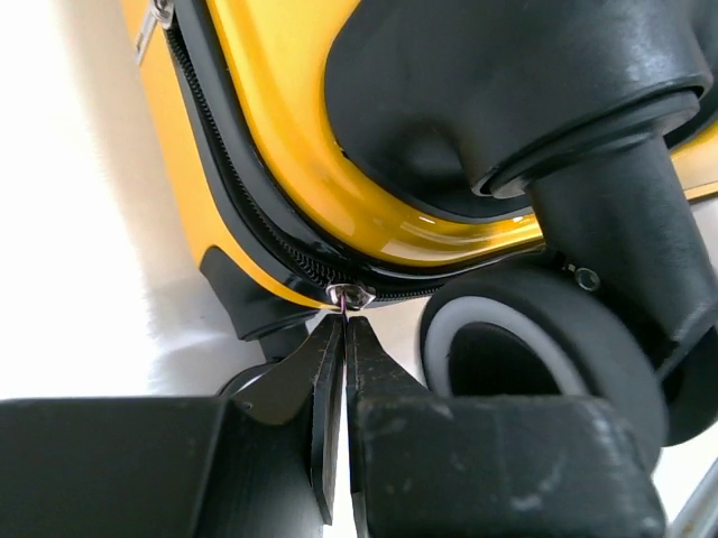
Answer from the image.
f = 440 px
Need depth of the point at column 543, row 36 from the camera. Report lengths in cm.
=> 8.4 centimeters.
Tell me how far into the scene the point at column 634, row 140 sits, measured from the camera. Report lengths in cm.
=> 8.8 centimeters.
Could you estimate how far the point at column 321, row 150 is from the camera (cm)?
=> 12.7 centimeters.
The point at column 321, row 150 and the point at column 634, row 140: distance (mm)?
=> 78 millimeters.
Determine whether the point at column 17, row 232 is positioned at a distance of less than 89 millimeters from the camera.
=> No.
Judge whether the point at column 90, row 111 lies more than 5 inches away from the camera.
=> Yes.
